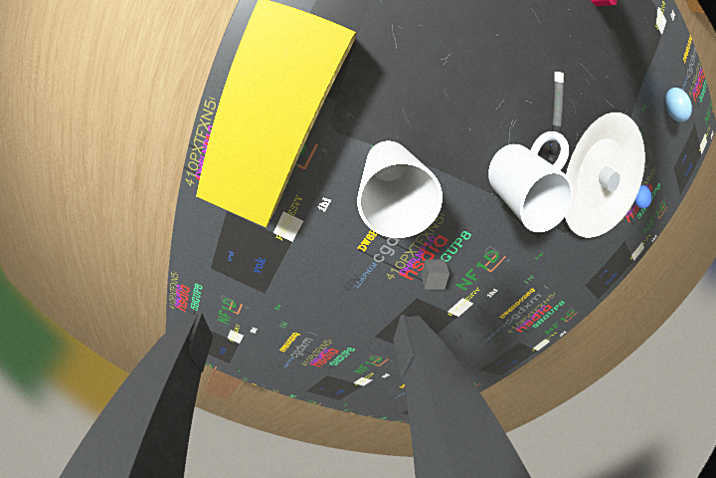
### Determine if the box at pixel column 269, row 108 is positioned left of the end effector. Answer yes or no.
Yes

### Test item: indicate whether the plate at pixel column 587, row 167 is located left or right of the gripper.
Right

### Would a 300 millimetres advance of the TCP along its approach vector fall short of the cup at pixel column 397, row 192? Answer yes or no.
No

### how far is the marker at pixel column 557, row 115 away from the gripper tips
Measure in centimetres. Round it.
37 centimetres

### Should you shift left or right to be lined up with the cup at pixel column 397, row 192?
Right

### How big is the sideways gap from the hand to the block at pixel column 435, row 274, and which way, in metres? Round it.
0.17 metres right

